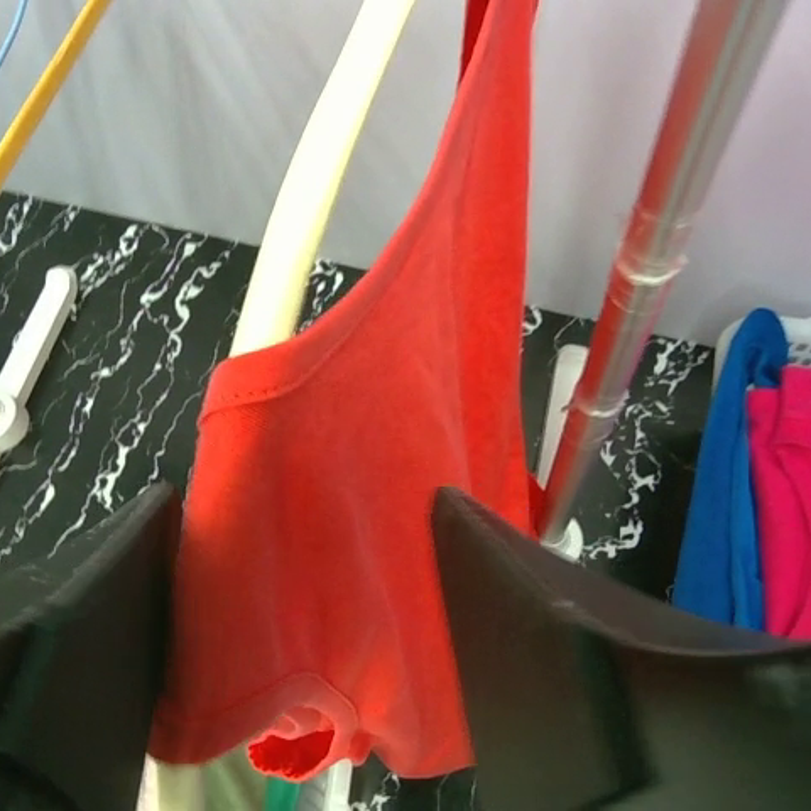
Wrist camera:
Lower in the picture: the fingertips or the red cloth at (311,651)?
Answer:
the red cloth at (311,651)
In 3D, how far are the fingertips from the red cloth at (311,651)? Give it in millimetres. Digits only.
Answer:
33
